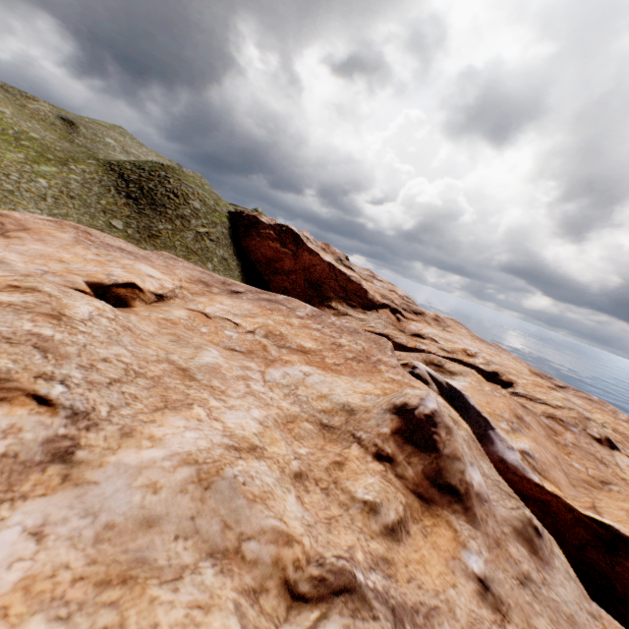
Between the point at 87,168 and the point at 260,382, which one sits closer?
the point at 260,382

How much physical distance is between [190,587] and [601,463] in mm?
30912

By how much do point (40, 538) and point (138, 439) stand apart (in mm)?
2839

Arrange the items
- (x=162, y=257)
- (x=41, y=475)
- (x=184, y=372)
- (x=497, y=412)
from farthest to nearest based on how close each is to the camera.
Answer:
(x=162, y=257)
(x=497, y=412)
(x=184, y=372)
(x=41, y=475)

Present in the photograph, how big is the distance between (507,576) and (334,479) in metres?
6.61

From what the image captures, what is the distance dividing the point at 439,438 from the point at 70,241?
90.5ft

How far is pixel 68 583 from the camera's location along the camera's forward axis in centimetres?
567

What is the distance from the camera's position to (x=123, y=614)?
17.9ft

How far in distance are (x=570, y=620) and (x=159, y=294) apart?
83.5 feet

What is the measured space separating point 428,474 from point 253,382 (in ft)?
29.2

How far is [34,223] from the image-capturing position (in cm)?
2358

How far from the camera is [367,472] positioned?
12.2 m

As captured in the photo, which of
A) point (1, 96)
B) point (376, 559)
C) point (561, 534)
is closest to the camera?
point (376, 559)

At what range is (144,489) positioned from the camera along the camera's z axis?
25.4ft

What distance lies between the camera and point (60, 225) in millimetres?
24750

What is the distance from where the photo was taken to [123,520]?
702cm

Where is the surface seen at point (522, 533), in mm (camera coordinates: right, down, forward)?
(8324, 8757, 12594)

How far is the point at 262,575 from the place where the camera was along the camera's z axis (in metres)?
7.31

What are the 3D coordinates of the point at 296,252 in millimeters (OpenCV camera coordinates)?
(-2430, -8341, 42031)

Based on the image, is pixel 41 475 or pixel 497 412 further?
pixel 497 412

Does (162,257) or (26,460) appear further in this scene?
(162,257)

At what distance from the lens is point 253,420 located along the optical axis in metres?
12.6

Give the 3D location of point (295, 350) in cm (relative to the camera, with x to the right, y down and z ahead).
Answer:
(-130, 244, 2138)
